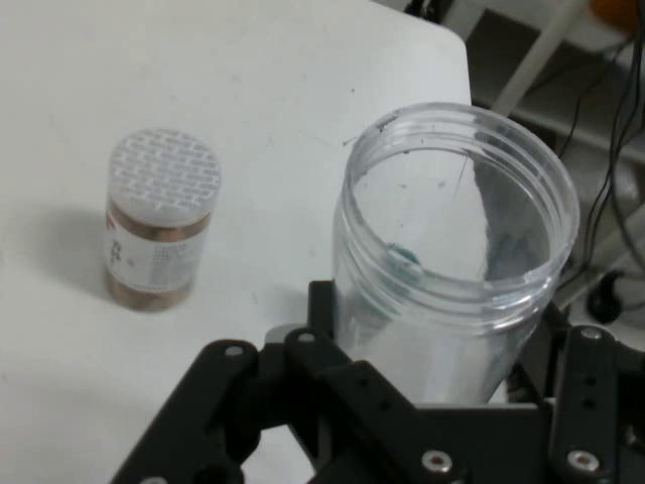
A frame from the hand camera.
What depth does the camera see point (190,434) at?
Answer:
About 10.7 cm.
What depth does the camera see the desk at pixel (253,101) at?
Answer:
About 58.5 cm.
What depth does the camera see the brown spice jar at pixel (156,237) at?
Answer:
About 35.9 cm.
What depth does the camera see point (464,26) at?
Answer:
About 113.0 cm.
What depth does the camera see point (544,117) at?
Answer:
About 126.4 cm.
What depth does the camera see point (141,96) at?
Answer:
About 54.4 cm.
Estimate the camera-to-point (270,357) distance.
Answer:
About 14.8 cm.
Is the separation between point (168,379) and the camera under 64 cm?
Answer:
Yes.
